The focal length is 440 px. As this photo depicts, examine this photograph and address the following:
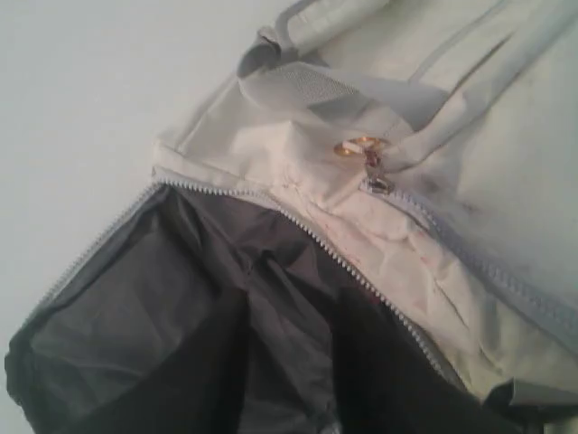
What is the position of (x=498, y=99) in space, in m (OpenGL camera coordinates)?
(0.138, 0.064, -0.295)

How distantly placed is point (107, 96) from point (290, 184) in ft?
0.64

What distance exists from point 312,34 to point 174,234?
0.620 ft

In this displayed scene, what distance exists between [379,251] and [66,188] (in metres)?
0.25

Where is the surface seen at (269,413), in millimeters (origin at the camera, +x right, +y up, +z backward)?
(-11, -138, -285)

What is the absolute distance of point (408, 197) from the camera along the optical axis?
23.5 cm

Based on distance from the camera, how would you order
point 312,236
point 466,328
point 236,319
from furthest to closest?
point 312,236
point 466,328
point 236,319

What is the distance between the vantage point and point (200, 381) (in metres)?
0.07

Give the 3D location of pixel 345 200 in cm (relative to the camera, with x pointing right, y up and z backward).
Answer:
(3.2, -0.2, -24.6)

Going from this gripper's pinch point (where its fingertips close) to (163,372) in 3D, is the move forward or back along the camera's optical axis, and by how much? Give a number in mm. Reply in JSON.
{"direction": "back", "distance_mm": 44}

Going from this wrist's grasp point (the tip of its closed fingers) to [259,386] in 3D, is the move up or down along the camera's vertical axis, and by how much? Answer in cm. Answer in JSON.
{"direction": "down", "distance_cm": 8.9}

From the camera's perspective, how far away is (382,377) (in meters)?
0.08

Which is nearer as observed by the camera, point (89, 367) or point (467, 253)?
point (467, 253)

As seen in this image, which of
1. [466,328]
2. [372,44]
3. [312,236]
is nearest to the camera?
[466,328]

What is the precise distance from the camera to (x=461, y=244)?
0.23 metres

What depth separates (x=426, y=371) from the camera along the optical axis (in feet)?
0.26

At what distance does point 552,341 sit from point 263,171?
20.0cm

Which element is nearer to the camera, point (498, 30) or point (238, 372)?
point (238, 372)

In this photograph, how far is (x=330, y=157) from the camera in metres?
0.29

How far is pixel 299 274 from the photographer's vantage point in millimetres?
274

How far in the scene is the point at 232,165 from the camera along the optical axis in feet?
1.06

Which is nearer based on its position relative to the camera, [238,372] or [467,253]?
[238,372]

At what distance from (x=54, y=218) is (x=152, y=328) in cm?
12.5

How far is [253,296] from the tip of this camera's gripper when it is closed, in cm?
18.2

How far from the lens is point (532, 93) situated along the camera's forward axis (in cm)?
29.3

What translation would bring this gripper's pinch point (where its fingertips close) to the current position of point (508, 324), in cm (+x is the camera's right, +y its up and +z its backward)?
(9.9, -2.6, -8.4)
